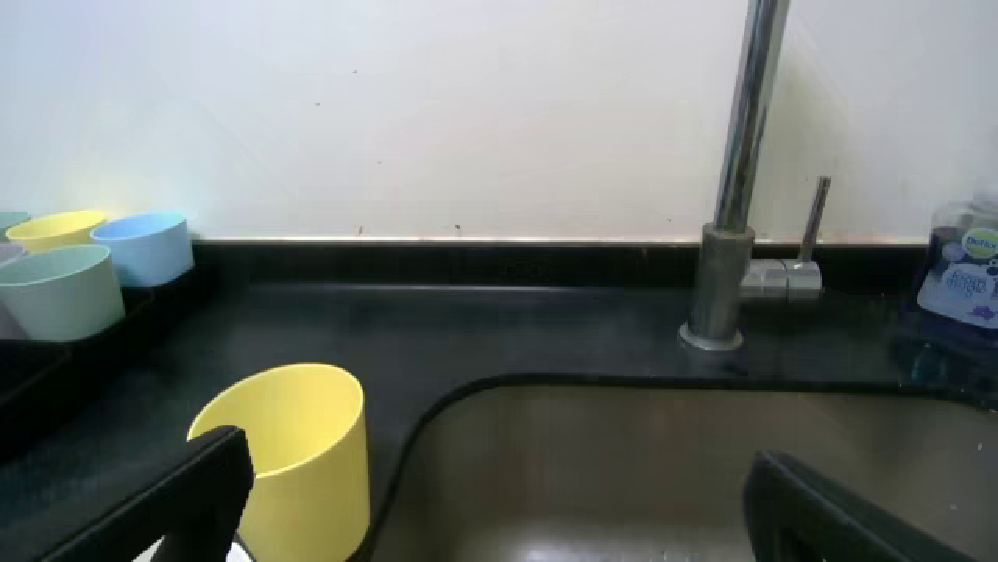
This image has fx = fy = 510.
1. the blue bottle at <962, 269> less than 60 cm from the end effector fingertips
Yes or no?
Yes
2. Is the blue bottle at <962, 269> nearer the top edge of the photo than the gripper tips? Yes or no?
Yes
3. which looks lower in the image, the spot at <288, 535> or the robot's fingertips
The spot at <288, 535>
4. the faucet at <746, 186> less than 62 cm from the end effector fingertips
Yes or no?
Yes
